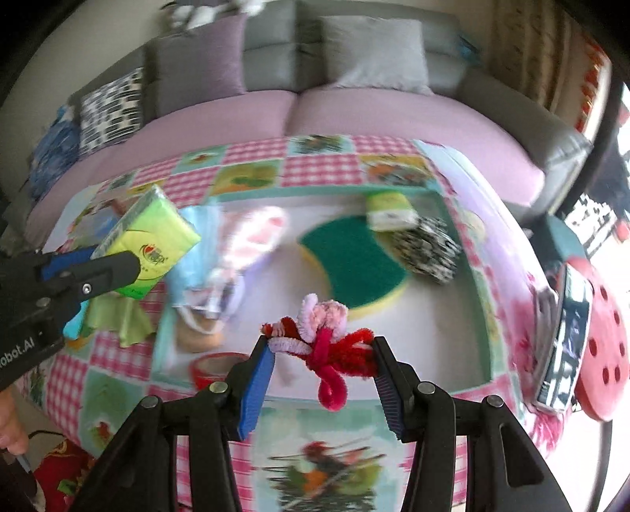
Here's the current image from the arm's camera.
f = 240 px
Measured from the camera, the closer of the point at (474, 120) and the point at (311, 253) is the point at (311, 253).
Between the point at (211, 260) and the point at (302, 266), the object deeper in the scene is the point at (302, 266).
The distance from the point at (311, 253) to the point at (211, 260) is 9.1 centimeters.
From the lens, the point at (466, 218) is about 27.5 centimeters away.
In the depth comparison of the point at (328, 241) and the point at (454, 94), the closer one is the point at (328, 241).
